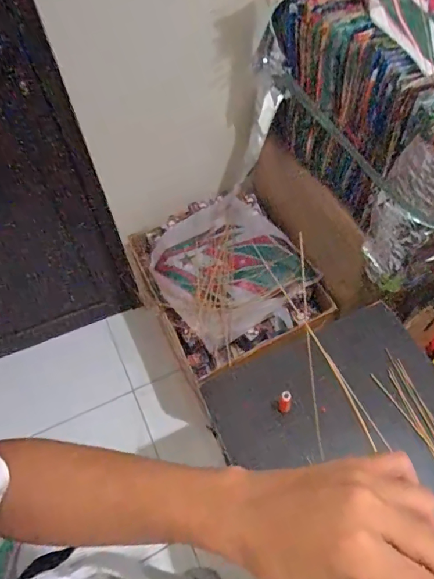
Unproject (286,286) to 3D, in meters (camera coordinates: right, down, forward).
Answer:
(0.194, -0.008, 1.163)

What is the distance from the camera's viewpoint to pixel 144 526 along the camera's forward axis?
31.5 centimetres

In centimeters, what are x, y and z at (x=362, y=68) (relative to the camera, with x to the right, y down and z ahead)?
(26.6, -40.1, 75.2)

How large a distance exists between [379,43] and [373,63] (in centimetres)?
3.8

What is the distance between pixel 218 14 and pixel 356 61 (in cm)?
44.5

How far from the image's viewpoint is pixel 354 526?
22.2cm

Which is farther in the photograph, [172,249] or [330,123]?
[172,249]

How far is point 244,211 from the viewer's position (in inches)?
51.85

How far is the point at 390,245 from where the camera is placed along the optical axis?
870 millimetres

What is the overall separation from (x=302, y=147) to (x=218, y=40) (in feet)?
1.126

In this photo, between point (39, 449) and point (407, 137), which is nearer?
point (39, 449)

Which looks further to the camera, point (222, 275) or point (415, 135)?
point (222, 275)

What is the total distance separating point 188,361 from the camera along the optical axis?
117.6cm

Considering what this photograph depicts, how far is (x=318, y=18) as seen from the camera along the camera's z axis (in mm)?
821

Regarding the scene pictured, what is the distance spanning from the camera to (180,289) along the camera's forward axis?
1.208m

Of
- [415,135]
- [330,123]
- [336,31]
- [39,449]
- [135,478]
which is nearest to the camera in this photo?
[135,478]

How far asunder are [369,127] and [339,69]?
5.53 inches

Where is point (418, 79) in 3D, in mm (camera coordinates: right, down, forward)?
(330, -345, 665)

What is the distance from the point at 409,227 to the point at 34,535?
76.0 cm

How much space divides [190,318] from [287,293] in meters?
0.268

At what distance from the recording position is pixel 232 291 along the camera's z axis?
1.179 meters

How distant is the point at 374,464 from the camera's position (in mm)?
271

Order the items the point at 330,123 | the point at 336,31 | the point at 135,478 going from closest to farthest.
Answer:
the point at 135,478
the point at 336,31
the point at 330,123
